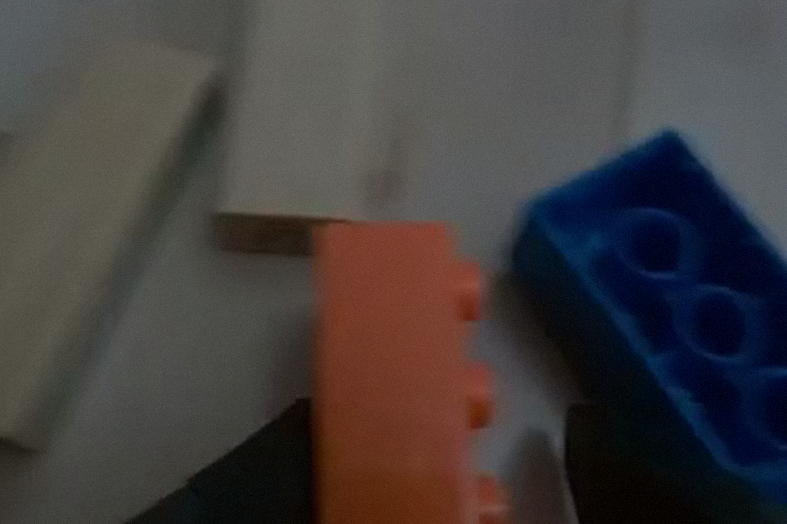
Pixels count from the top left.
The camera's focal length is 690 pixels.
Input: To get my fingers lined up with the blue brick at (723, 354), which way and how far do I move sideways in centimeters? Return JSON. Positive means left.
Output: {"left_cm": -4.1}
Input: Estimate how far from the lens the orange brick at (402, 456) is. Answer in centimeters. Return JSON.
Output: {"estimate_cm": 8.5}
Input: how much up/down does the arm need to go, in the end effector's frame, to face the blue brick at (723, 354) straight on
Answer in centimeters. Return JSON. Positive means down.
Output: {"down_cm": -1.3}
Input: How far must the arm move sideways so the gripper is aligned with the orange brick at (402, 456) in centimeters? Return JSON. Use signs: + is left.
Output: {"left_cm": 0.9}
